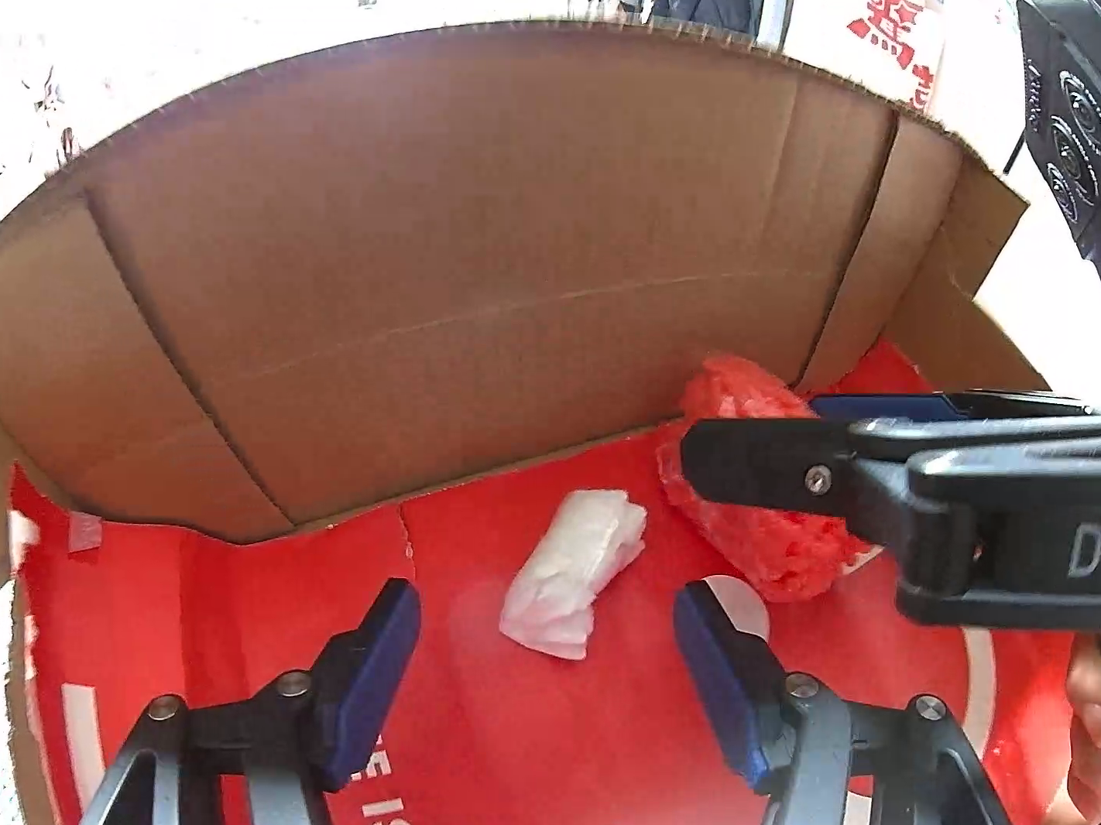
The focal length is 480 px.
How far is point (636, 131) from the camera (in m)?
0.10
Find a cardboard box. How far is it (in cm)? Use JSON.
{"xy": [352, 277], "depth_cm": 10.7}
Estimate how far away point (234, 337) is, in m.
0.11
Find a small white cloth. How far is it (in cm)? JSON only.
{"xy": [593, 539], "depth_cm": 14.6}
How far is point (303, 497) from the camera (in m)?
0.17
